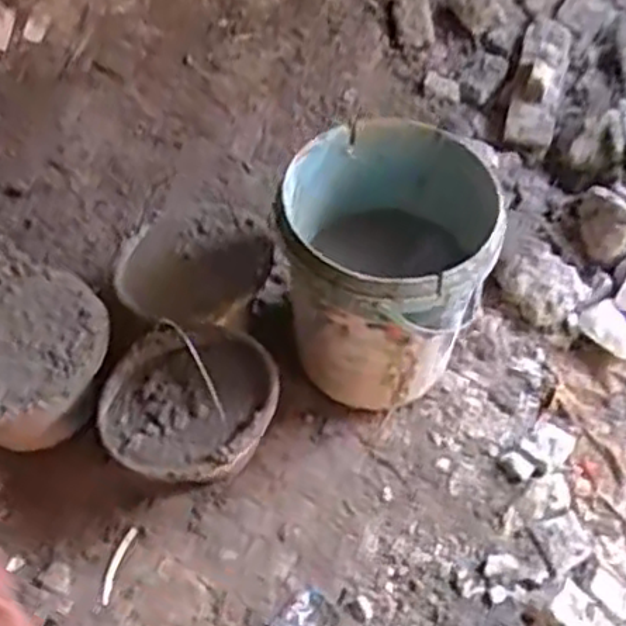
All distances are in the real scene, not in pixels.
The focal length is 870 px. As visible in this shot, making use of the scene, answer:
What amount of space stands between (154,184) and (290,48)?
0.503 metres

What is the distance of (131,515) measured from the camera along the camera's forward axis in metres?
1.337

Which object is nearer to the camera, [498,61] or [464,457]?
[464,457]

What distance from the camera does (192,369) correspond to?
1270 mm

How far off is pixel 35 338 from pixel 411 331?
556mm

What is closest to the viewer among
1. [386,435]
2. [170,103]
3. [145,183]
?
[386,435]

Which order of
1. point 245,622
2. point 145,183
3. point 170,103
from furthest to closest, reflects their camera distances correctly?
point 170,103, point 145,183, point 245,622

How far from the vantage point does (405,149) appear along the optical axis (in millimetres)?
1245

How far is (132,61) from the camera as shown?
1.880 metres

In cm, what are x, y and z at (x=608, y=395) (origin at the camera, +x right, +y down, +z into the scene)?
(48.3, 13.6, 140.4)

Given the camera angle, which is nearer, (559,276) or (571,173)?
(559,276)

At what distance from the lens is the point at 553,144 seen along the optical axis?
64.93 inches

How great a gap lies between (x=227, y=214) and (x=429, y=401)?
436 mm

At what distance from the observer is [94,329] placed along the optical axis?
130.9cm

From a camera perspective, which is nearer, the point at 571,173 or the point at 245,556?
the point at 245,556

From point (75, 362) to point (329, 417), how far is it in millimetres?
403

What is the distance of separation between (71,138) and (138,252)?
1.496 ft

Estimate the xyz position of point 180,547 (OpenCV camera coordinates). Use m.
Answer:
(-0.200, 0.356, 1.316)

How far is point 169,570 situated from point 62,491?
0.677 ft

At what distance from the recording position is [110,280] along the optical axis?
140.9cm

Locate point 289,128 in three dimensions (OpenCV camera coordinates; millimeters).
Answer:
(-46, -358, 1730)

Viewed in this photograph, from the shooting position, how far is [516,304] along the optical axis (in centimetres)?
146.3

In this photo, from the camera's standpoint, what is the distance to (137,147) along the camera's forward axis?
5.658 feet
